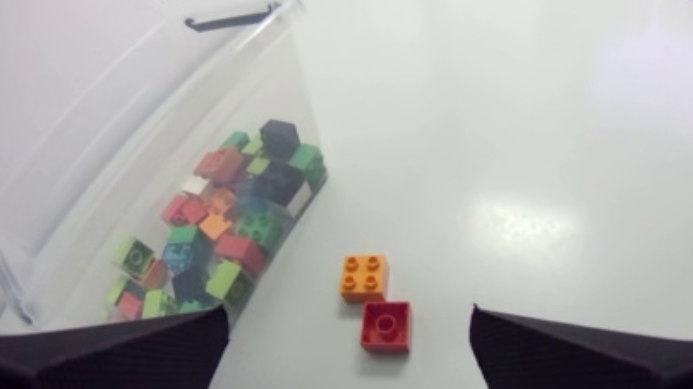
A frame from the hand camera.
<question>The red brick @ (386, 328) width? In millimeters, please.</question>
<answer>About 33mm, judging by the image.</answer>
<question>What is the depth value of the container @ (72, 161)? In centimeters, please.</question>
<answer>About 28.6cm from the camera.</answer>
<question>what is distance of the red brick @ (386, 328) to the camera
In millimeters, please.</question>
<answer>Looks like 263mm.</answer>
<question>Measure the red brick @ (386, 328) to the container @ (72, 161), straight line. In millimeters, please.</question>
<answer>~305mm</answer>
